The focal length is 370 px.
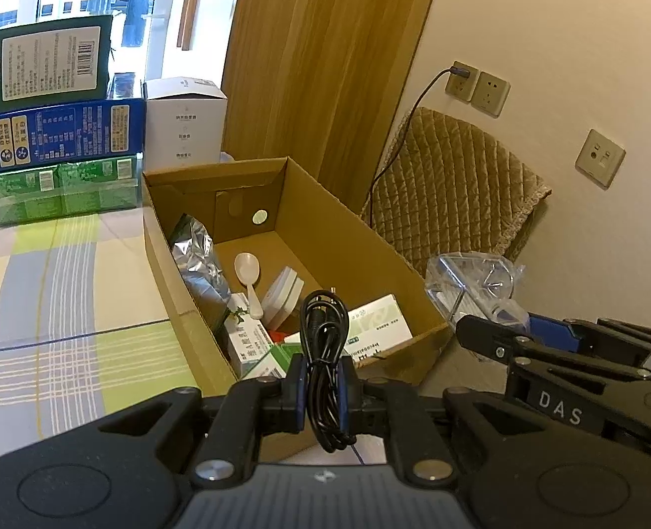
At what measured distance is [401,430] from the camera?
0.073 meters

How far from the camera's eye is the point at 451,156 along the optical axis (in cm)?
78.2

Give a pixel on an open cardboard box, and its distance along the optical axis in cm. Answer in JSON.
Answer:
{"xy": [332, 225], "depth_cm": 46.2}

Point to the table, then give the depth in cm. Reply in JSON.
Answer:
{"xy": [48, 295], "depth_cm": 37.5}

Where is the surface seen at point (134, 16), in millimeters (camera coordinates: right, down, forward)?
(-1027, -1349, 1482)

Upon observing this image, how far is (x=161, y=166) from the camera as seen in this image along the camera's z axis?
552 millimetres

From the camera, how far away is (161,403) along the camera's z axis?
8.1 cm

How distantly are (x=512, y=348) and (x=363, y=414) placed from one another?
0.100 metres

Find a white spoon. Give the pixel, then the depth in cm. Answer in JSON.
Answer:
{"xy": [250, 275], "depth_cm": 48.2}

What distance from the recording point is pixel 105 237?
0.485 m

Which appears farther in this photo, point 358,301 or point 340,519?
point 358,301

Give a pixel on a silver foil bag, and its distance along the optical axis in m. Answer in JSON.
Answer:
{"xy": [197, 260], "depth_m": 0.419}

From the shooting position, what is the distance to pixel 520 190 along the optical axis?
0.645 meters

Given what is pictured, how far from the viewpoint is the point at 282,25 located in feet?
2.150

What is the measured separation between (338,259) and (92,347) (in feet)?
1.032

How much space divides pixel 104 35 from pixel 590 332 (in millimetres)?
592

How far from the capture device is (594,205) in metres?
0.570

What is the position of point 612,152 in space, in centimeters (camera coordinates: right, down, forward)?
(53.1, -21.2, 51.2)

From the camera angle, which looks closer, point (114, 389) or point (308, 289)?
point (114, 389)

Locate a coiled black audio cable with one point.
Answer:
(325, 354)

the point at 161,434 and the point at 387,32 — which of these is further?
the point at 387,32

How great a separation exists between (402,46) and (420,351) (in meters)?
0.831
